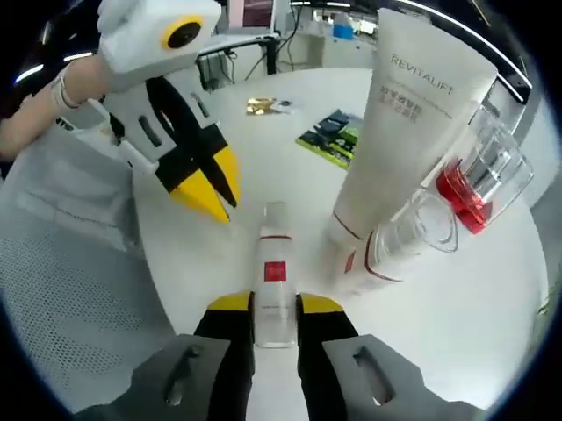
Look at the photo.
A straight line from the surface at column 144, row 117 to the surface at column 272, row 100 would be 30.6 cm long.
From where the picture was taken, the surface at column 244, row 135 is about 27.1 cm away.
The surface at column 369, row 73 and the surface at column 392, row 187 are 79.1 cm apart.
The surface at column 278, row 318 appears at a camera distance of 10.4 cm.
The estimated depth of the surface at column 144, row 117 from the camera is 8.8 cm.
Relative to the surface at column 272, row 100, the surface at column 369, row 73 is further back by 21.3 cm.
The surface at column 392, row 187 appears at a camera distance of 9.0 cm.
Going straight from the surface at column 355, row 275 to the surface at column 244, row 135 covers 25.1 cm.
